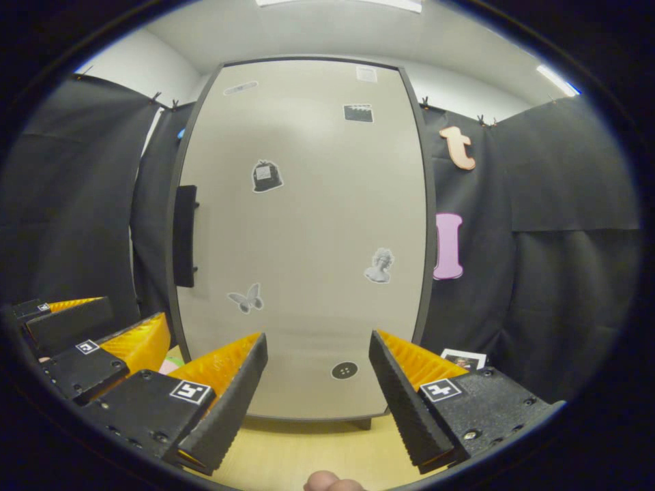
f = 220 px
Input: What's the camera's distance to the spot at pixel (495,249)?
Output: The spot at pixel (495,249) sits about 79.9 cm away.
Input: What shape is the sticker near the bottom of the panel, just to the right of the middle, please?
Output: It is a rounded, oval-looking button shape.
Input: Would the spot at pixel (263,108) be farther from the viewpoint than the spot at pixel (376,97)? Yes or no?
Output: no
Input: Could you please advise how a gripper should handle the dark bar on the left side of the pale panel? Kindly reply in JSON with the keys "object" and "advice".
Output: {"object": "dark vertical bar on the left side of the panel", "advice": "Approach slowly with the fingers on either side of the bar, close them gently but firmly, and avoid scraping the panel."}
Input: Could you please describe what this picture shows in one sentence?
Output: A wide-angle view shows black and orange gripper fingers in front of a pale, dark-framed panel decorated with stickers, with black curtains around it.
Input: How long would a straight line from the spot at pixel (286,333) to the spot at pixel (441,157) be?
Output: The distance is about 102.8 cm.
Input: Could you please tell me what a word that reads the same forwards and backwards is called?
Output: A word that reads the same forwards and backwards is called a palindrome.
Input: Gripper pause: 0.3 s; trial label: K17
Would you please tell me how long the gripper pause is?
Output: The gripper pause is 0.3 s.
